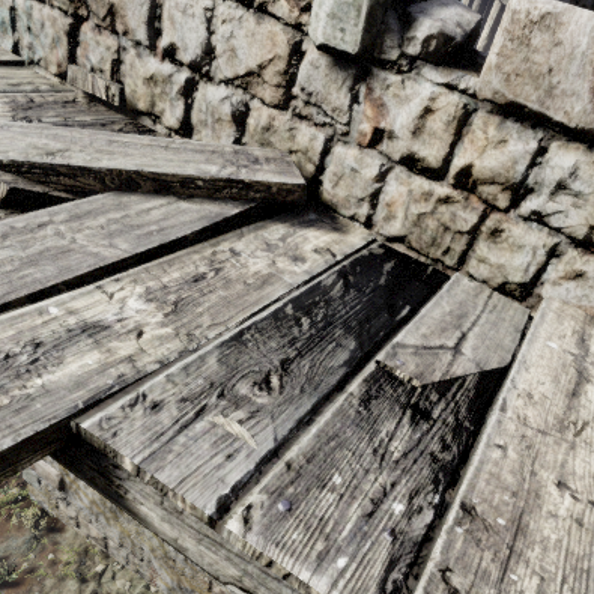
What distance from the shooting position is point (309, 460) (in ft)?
4.57

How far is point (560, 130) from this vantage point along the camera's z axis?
223 centimetres

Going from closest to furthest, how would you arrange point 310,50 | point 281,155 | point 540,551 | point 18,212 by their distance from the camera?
point 540,551
point 18,212
point 310,50
point 281,155

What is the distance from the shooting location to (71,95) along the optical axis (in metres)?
3.77

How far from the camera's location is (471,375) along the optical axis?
76.4 inches

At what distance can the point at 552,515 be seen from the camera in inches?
51.2

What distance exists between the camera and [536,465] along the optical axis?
4.77ft

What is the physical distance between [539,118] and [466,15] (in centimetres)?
68

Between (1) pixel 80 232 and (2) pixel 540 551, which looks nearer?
(2) pixel 540 551

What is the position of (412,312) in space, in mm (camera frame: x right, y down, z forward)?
(567, 82, 2282)

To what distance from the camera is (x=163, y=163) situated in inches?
102

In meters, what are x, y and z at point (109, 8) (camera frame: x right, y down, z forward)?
(-1.13, -1.75, 3.45)

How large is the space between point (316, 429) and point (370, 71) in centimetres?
196

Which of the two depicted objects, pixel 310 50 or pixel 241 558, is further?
pixel 310 50

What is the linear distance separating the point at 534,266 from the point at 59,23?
11.4ft

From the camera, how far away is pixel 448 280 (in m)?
2.67

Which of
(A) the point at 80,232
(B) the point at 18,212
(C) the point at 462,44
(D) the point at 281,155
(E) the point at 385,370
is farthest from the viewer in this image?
(D) the point at 281,155

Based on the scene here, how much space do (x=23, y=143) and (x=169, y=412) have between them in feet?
5.48

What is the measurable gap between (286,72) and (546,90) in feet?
4.60

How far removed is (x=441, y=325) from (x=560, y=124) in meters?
1.06

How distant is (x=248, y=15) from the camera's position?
2.93 meters

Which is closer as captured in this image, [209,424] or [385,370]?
[209,424]

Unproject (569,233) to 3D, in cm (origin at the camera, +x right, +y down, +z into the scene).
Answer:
(136, -31, 232)
